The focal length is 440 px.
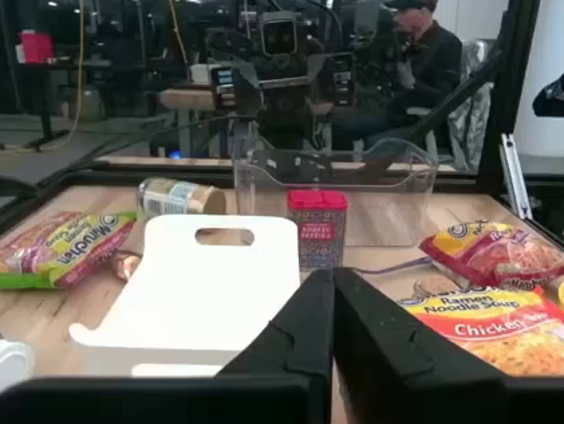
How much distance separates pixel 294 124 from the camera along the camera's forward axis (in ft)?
1.78

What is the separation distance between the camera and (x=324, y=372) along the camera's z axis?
0.06 metres

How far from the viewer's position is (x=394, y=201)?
1.760ft

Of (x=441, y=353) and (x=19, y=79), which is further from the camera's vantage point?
(x=19, y=79)

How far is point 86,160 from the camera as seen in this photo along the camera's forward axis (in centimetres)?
82.2

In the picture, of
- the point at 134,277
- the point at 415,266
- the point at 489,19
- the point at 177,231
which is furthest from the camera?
the point at 489,19

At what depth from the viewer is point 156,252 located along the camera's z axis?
0.41 metres

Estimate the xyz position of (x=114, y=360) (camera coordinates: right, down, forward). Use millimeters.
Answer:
(-95, 84, 248)

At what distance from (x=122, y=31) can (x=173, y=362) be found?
4.54 m

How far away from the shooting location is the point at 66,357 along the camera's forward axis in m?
0.35

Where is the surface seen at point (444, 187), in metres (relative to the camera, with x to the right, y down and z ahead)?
(0.290, -0.044, 0.766)

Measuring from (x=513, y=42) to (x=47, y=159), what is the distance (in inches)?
143.60

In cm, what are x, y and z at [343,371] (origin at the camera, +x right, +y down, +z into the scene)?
(1.3, 3.3, 8.9)

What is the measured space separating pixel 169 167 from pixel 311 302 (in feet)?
2.54

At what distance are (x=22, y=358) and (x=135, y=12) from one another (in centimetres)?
443.8

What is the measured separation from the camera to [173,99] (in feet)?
6.50

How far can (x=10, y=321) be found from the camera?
0.40 meters

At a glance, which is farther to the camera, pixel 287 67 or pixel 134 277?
pixel 287 67

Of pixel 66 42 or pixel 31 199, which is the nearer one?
pixel 31 199

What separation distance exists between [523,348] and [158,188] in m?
0.48

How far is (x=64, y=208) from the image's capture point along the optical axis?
0.66 meters

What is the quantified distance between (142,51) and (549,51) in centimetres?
367.7

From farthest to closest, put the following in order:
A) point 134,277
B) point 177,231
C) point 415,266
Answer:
point 415,266
point 177,231
point 134,277
